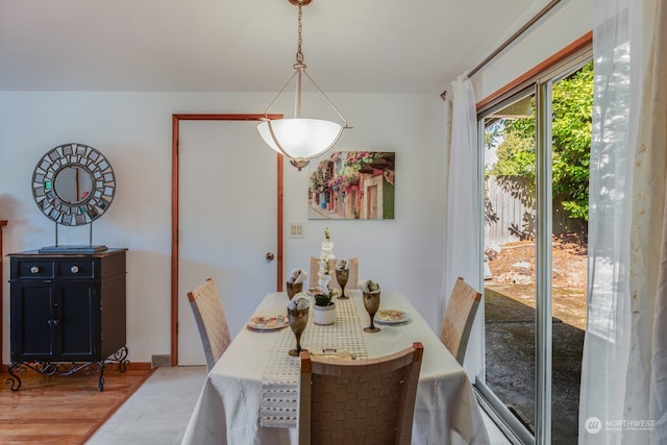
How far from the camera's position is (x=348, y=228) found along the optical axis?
3.26 m

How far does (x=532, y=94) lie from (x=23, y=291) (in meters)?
3.80

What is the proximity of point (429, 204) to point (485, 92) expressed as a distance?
3.46 ft

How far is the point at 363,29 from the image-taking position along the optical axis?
211 centimetres

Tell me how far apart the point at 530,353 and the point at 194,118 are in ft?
10.2

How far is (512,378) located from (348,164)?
205 centimetres

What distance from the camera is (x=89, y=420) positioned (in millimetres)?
2396

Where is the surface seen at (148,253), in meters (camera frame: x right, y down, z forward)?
(-1.63, 0.27, 3.20)

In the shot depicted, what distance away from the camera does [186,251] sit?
3.21 metres

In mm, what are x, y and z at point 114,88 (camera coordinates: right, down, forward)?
(-1852, -1135, 3072)

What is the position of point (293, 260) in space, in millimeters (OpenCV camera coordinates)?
(-358, 335, 3248)

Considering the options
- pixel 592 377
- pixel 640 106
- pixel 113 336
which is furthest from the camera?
pixel 113 336

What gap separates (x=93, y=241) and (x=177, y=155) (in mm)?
1043

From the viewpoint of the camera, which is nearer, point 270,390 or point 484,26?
point 270,390

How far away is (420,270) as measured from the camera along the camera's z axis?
3.30 metres

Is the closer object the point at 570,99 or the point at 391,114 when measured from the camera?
the point at 570,99

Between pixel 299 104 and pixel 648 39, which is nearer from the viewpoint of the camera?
pixel 648 39

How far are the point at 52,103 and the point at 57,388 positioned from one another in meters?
2.36

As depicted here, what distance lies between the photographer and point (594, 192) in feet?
4.14

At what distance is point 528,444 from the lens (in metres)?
2.10

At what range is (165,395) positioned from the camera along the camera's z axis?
2.70 meters

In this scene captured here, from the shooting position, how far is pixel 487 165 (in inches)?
106

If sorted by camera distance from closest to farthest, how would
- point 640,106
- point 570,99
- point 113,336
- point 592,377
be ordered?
point 640,106 < point 592,377 < point 570,99 < point 113,336
